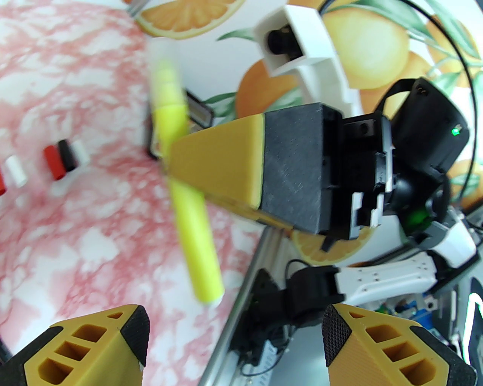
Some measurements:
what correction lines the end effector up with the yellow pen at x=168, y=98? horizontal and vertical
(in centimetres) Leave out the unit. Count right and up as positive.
[-2.1, 7.3]
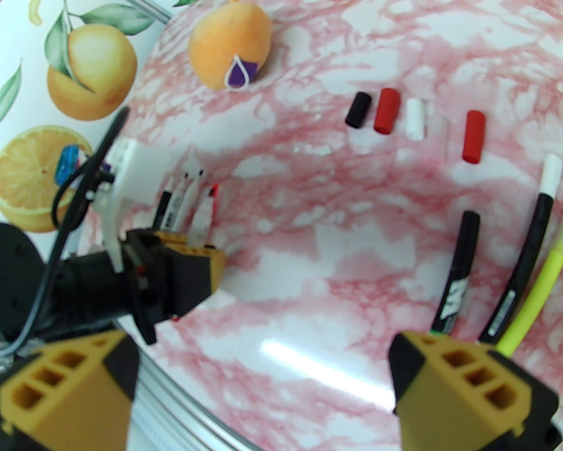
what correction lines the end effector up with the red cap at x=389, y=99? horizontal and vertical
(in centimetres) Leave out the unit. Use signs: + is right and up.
[9.8, 7.0]
